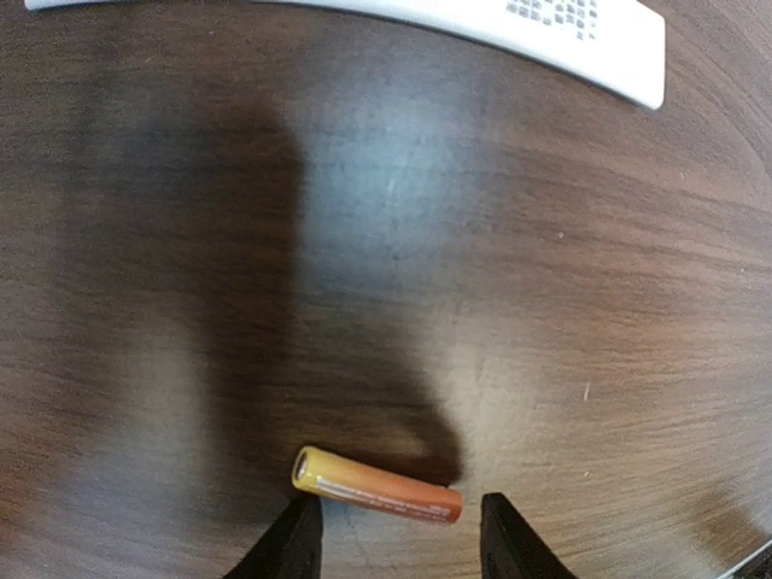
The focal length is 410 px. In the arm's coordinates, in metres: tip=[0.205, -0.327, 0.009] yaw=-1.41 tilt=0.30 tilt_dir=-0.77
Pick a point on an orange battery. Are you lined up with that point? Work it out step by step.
Orange battery: pixel (322, 473)
Going straight down, the gripper lands at: (400, 512)
Error right in the picture ≈ -0.019 m
Error up in the picture ≈ 0.016 m
Picture right, in the arm's axes = (cos(yaw), sin(yaw)) = (cos(-1.41), sin(-1.41)) = (0.160, -0.987)
Picture up, in the arm's axes = (-sin(yaw), cos(yaw)) = (0.987, 0.160)
Move = error right · picture right + error up · picture up = -0.019 · (0.160, -0.987) + 0.016 · (0.987, 0.160) = (0.013, 0.021) m
Goal = tip + move = (0.205, -0.327) + (0.013, 0.021) = (0.218, -0.306) m
Length of the move = √(0.013² + 0.021²) = 0.025 m
Lined up (within 0.02 m)? 0.025 ≥ 0.02, so no
